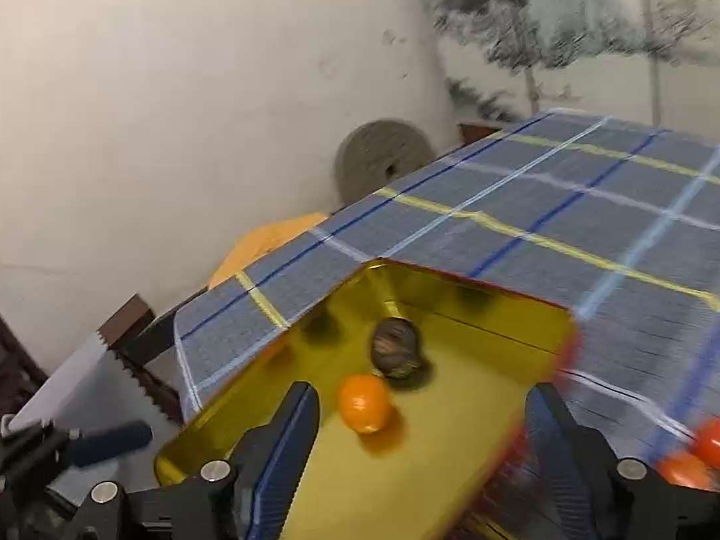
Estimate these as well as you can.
Operator: From this photo, how wide is the orange?
Robot: 1.3in
Operator: What's the distance to the dark fruit from the camera position?
Robot: 10.6in
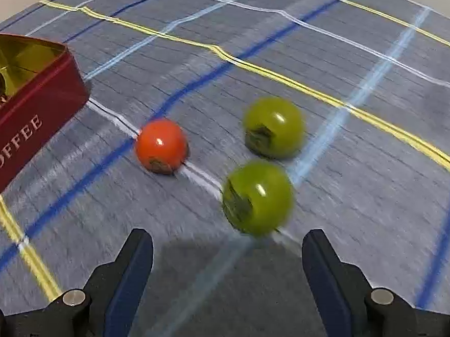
Operator: From this photo, how wide is the red tomato?
Robot: 1.3in
Operator: What's the distance to the blue plaid cloth from the camera position?
Robot: 8.5in
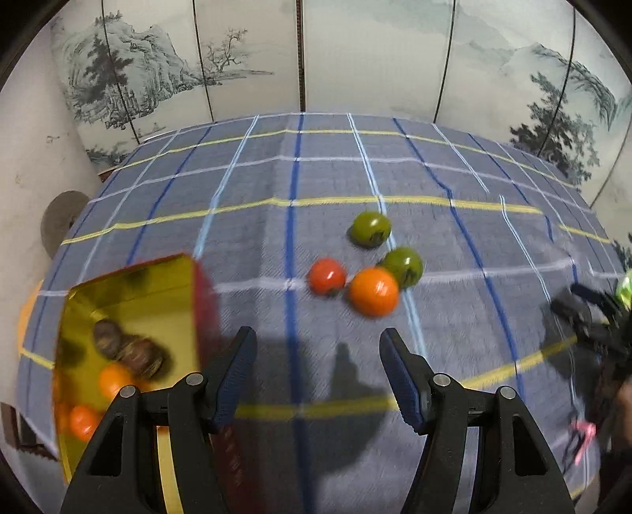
Operator: What's the distance to the red tomato from the camera position?
Robot: 7.5in
